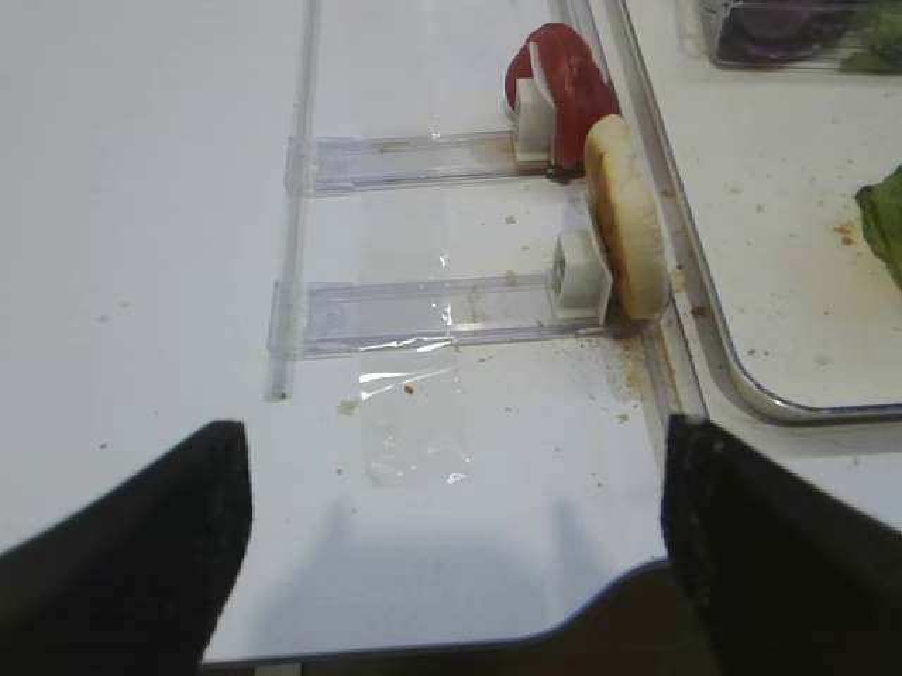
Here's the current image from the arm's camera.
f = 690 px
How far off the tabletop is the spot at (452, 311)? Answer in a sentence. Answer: It's 0.0 cm up.
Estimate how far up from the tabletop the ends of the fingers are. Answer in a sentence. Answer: The tips are 15.8 cm up.
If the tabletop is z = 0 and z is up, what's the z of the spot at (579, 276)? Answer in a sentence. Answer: Its height is 3.6 cm.
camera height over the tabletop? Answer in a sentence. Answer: The camera is at 27.4 cm.
